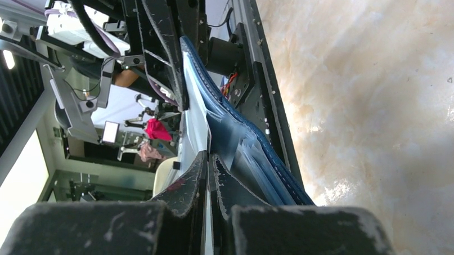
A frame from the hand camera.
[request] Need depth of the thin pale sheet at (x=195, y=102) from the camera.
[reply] Estimated at 14.9 cm.
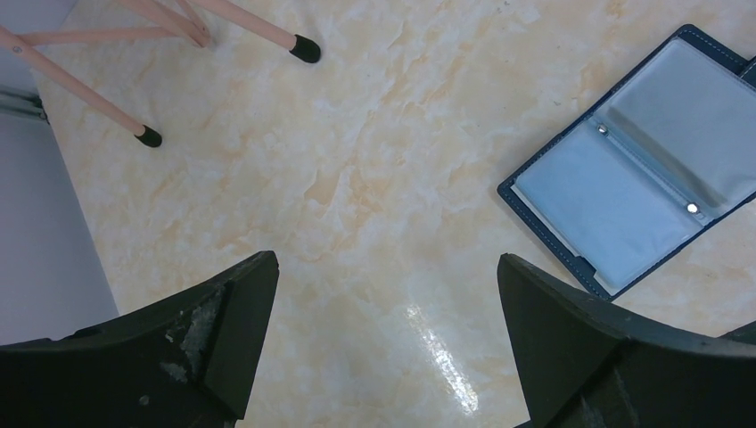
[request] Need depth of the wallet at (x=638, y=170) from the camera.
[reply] Estimated at 24.0 cm.
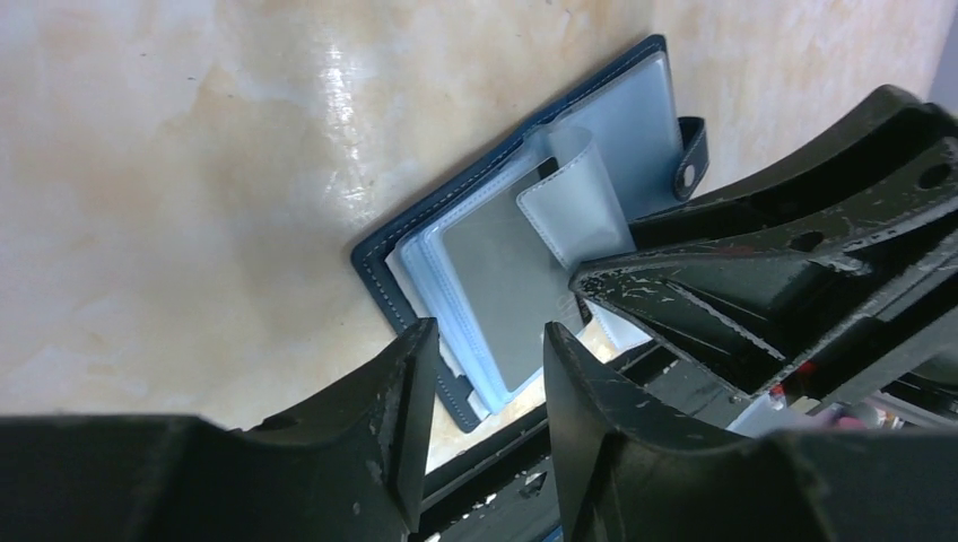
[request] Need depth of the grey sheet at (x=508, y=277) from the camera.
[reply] Estimated at 18.4 cm.
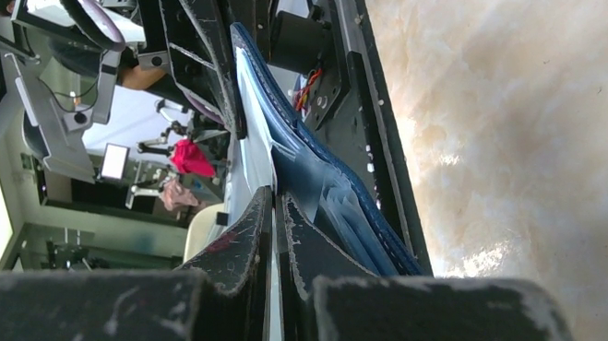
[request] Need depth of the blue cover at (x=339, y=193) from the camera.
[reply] Estimated at 12.5 cm.
